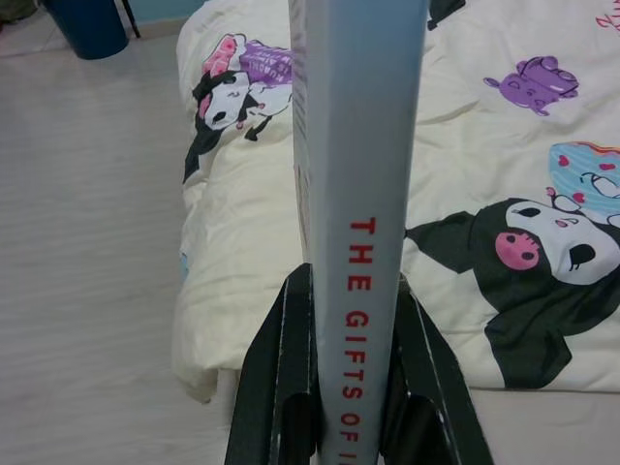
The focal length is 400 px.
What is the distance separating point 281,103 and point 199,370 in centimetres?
32.2

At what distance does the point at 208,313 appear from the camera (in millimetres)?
371

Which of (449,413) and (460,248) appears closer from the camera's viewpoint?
(449,413)

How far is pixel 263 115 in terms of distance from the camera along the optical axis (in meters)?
0.487

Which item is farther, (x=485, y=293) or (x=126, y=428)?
(x=126, y=428)

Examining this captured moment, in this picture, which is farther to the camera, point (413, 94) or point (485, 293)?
point (485, 293)

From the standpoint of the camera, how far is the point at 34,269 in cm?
93.1

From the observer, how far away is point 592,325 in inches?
13.55

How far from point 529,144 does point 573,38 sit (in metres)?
0.261

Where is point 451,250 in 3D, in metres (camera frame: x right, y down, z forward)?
(0.122, 0.015, 0.368)

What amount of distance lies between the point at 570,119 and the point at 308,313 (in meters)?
0.520

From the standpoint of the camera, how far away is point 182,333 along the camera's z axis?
38.8 cm

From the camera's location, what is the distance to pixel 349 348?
0.211 ft

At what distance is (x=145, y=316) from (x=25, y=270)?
33.7 centimetres

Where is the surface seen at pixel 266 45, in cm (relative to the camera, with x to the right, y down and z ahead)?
(-7.4, -27.3, 57.9)

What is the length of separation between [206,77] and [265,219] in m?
0.297

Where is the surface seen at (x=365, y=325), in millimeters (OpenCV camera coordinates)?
(7, 14, 63)

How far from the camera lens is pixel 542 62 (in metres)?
0.547

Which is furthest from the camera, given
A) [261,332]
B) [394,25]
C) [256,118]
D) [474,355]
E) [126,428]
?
[126,428]

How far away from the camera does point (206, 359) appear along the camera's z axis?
34.8cm

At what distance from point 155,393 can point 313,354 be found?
82.4cm

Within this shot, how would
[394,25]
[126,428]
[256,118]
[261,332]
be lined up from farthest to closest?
[126,428], [256,118], [261,332], [394,25]

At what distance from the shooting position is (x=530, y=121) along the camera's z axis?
1.554 feet
